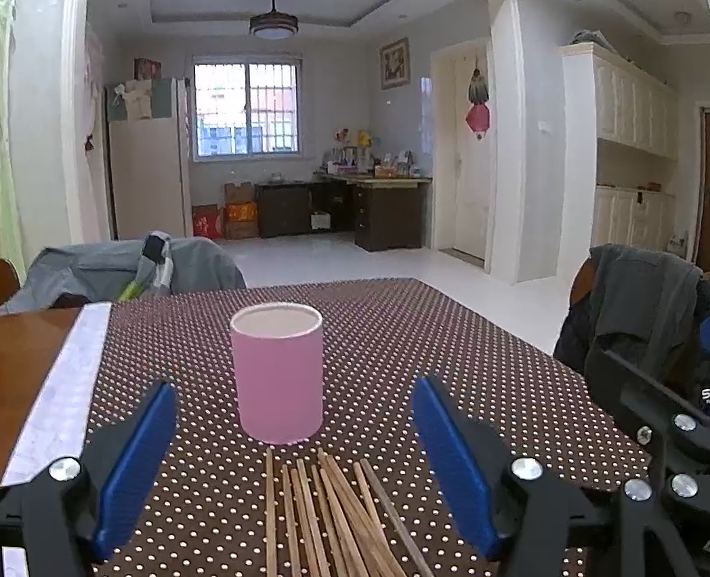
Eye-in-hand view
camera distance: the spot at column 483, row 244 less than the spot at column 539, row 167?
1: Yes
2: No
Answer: 2
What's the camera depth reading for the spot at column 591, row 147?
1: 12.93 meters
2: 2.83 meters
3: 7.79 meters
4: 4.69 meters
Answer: 2
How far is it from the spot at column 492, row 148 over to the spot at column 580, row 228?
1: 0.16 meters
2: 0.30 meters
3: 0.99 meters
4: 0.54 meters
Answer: 3
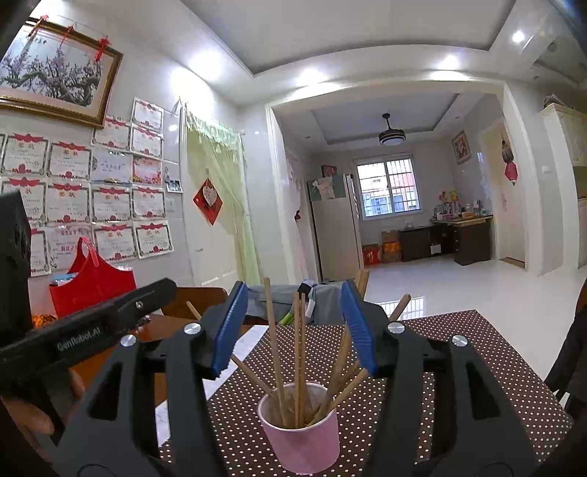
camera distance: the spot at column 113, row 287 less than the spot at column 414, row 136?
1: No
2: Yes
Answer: 2
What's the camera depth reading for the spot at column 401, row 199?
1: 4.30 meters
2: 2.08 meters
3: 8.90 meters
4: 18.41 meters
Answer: 1
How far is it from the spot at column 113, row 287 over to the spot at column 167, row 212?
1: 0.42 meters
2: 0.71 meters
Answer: 2
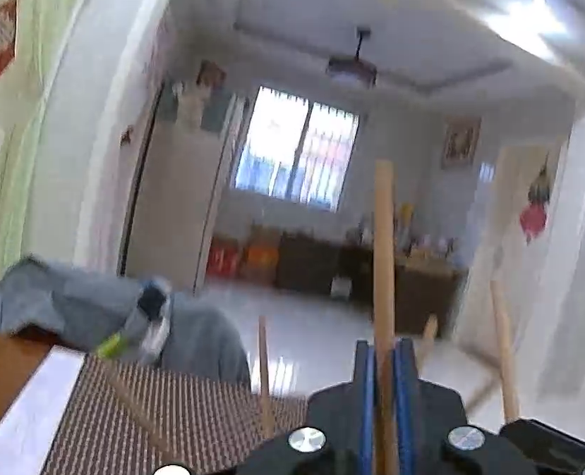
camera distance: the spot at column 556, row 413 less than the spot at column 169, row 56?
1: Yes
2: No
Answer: 1
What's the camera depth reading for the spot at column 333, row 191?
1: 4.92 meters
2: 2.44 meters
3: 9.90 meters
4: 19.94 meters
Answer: 1
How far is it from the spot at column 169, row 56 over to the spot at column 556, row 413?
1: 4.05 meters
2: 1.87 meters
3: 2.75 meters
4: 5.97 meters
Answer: 1
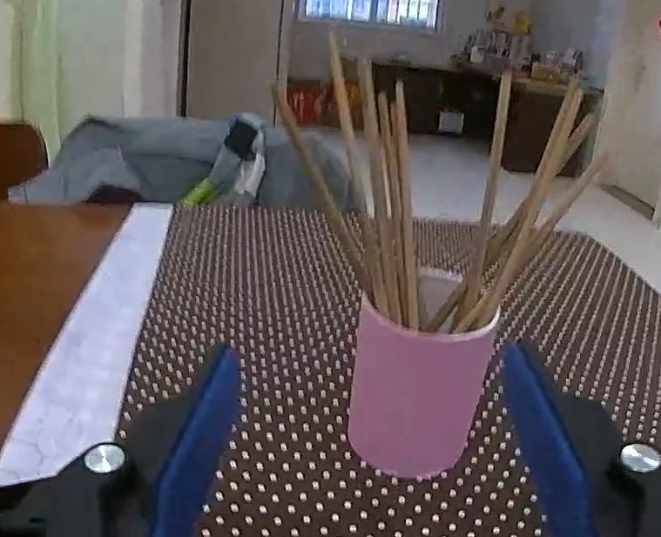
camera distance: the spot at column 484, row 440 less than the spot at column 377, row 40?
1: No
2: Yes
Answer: 2
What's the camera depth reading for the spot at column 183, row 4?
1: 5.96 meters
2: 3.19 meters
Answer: 2
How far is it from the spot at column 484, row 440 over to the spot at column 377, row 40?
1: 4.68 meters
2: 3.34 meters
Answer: 1
